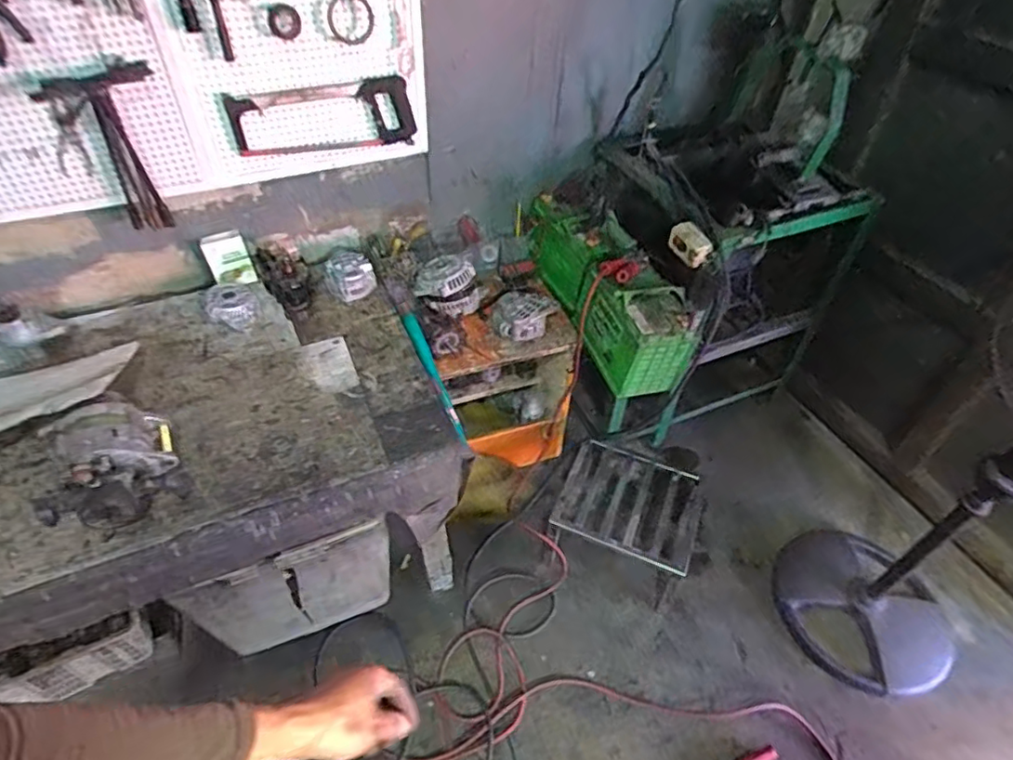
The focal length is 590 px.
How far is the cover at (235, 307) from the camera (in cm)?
137.1
